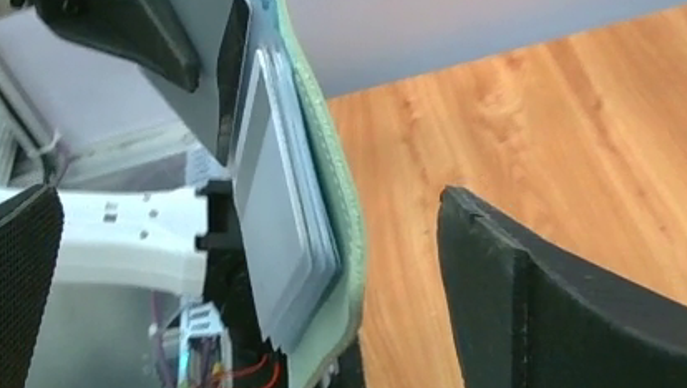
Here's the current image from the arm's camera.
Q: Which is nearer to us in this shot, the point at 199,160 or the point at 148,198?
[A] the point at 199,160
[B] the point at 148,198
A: B
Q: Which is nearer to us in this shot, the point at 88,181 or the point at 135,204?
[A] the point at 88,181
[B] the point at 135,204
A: B
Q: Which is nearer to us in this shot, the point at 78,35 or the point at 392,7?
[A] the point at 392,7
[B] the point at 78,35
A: B
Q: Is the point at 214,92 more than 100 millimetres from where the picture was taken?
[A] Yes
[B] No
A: A
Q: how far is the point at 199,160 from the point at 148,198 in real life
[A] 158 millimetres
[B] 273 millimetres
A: B
